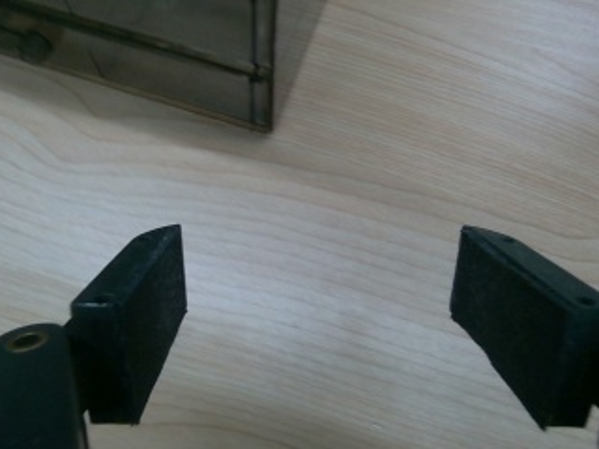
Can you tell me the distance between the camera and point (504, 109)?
195mm

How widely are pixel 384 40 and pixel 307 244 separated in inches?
4.56

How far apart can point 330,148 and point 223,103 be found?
50mm

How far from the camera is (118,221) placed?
161 millimetres

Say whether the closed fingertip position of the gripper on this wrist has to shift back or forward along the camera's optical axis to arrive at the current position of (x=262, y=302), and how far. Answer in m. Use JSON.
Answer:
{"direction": "forward", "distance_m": 0.042}

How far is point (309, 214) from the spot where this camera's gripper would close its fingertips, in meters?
0.06

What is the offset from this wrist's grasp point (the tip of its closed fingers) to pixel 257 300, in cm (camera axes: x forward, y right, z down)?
(4.2, -2.0, 2.0)

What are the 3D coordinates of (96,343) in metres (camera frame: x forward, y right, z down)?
(0.066, -0.034, 0.020)

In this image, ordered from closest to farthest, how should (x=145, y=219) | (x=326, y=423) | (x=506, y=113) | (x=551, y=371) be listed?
(x=551, y=371)
(x=326, y=423)
(x=145, y=219)
(x=506, y=113)

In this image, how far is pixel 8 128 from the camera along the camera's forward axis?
0.17 m

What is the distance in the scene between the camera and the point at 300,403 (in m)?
0.14

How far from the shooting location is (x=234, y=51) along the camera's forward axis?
141 mm

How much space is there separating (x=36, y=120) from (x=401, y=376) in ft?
0.61

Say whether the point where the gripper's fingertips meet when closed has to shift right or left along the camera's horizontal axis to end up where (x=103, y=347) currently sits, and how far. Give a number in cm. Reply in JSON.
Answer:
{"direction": "left", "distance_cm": 3.7}

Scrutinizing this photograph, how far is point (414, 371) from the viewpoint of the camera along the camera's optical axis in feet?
0.49

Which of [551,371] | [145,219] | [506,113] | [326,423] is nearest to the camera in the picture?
[551,371]

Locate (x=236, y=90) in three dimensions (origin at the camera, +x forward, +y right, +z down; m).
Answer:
(0.160, -0.025, -0.053)

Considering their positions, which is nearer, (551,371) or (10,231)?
(551,371)

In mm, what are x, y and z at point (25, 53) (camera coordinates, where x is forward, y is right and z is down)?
(163, -114, -71)

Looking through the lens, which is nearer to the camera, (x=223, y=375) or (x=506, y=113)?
(x=223, y=375)

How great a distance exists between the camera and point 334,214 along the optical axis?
0.556ft

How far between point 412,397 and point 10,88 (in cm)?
21.5

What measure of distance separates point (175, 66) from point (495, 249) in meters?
0.13

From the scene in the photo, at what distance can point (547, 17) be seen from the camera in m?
0.22

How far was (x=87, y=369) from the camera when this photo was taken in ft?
0.22

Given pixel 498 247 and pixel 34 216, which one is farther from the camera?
pixel 34 216

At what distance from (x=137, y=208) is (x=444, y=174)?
13.2 centimetres
